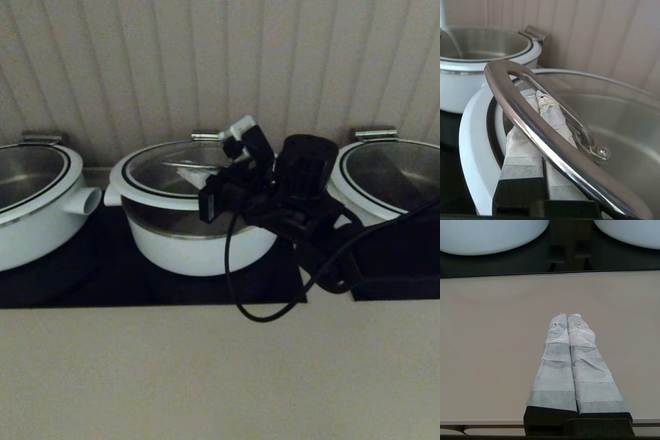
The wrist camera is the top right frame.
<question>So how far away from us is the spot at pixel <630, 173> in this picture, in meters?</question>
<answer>0.330 meters.</answer>
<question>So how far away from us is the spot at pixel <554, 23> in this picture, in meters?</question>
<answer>0.581 meters.</answer>
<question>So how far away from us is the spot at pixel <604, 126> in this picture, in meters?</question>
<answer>0.386 meters.</answer>
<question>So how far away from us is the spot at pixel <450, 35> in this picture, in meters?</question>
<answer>0.562 meters.</answer>
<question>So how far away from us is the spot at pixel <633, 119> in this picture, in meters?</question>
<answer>0.374 meters.</answer>
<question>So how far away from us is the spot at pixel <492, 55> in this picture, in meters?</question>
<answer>0.613 meters.</answer>
